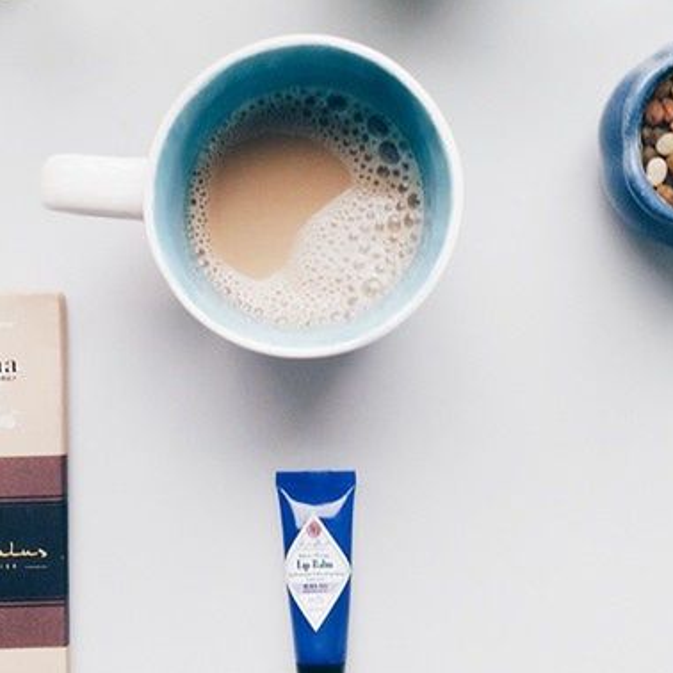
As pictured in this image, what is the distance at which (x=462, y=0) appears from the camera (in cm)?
65

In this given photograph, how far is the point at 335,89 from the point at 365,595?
0.25m

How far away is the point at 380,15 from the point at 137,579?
0.31 m

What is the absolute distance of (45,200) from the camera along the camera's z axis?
1.81ft

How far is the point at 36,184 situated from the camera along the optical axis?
0.66 metres

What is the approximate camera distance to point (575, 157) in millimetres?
660

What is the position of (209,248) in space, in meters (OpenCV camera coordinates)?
(-0.06, -0.04, 0.63)

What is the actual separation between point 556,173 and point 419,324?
0.10m

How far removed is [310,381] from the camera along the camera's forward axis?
671mm

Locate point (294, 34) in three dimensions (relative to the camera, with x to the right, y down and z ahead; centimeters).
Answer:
(-2, -14, 63)

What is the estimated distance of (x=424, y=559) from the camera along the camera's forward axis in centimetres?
68

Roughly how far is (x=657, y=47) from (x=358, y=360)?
0.22 meters

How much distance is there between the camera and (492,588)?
68 centimetres

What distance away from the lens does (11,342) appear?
2.17 ft

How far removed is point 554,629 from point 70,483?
25 cm

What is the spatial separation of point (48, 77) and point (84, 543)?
0.23 m

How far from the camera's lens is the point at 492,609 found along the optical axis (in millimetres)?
680

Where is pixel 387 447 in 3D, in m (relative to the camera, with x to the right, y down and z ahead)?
(0.03, 0.06, 0.67)
